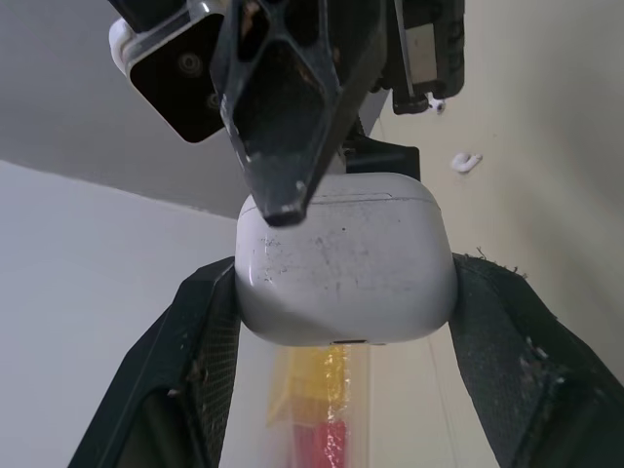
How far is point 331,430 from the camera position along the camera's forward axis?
42.8 centimetres

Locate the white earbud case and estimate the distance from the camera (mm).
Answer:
(346,258), 86 mm

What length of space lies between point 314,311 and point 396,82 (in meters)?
0.09

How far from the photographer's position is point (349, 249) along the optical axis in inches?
3.42

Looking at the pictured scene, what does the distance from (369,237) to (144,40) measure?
10.0cm

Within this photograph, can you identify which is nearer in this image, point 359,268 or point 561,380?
point 561,380

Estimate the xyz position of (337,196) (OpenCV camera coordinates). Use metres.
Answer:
(0.006, -0.009, 0.093)

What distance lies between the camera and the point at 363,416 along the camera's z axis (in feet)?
1.30

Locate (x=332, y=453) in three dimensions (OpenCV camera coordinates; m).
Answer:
(0.023, 0.238, 0.412)

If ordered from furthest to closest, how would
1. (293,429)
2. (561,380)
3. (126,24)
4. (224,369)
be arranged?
(293,429)
(126,24)
(224,369)
(561,380)

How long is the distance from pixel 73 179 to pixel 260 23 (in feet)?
3.22

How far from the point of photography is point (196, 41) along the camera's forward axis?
0.13 m

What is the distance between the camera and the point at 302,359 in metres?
0.51

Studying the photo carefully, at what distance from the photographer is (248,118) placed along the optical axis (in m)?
0.07

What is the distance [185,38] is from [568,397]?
0.450 ft

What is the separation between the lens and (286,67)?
6.4 centimetres

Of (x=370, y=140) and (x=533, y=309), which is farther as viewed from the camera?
(x=370, y=140)

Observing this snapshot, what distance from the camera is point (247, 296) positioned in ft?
0.28
